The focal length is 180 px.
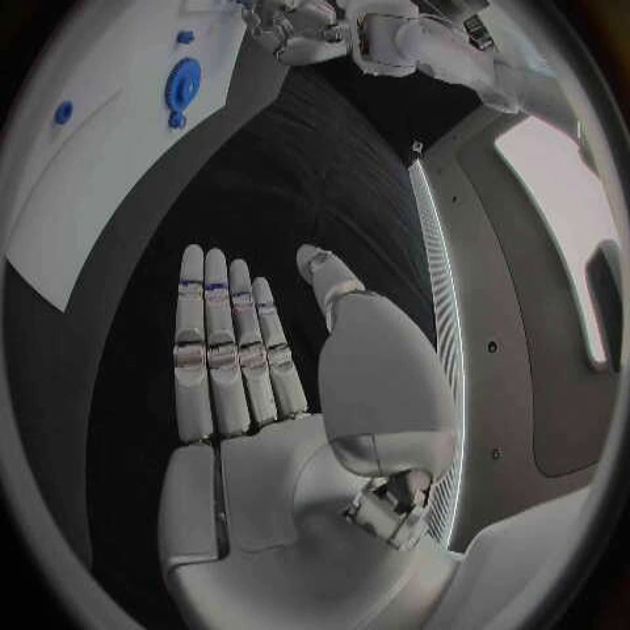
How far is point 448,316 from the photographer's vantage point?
138.5 cm

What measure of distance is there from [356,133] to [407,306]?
58.90 inches

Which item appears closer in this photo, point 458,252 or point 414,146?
point 458,252

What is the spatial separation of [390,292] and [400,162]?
7.515 feet

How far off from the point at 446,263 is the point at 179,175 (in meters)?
2.15

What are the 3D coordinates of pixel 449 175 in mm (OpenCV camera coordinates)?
(1767, -1405, 1542)

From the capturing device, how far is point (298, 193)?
783mm

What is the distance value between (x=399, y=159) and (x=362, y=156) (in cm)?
145.2

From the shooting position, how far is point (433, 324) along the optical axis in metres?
1.40

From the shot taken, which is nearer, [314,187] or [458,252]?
[314,187]

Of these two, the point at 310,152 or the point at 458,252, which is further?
the point at 458,252

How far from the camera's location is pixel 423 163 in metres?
2.02

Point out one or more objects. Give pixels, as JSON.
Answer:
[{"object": "board", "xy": [79, 197]}]

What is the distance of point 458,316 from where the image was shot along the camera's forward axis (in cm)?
131.1

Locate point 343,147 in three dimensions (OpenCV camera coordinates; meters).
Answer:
(0.265, -1.072, 1.163)

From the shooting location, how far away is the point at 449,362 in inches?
49.34

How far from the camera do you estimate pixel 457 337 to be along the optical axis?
4.254ft

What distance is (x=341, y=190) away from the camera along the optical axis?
997mm
